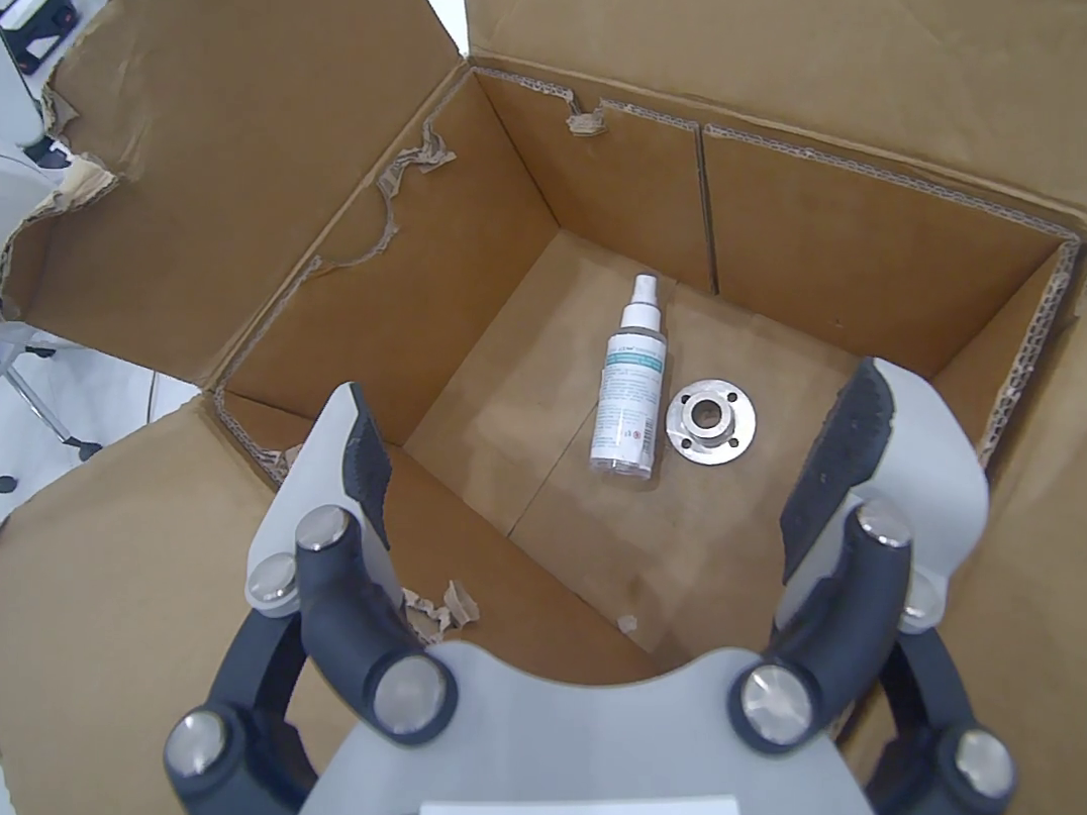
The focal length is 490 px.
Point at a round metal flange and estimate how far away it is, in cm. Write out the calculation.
Pixel: (710, 421)
Opposite edges: (665, 423), (756, 423)
Span in pixels = 756 - 665 = 91 px
Physical span ≈ 5.8 cm
Depth = focal length × physical span / span in pixels = 490 × 5.8 / 91 = 31.2 cm
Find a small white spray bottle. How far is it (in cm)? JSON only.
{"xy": [632, 389], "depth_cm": 30.3}
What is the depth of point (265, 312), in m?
0.243
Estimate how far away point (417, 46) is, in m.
0.240
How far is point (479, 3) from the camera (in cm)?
24.5
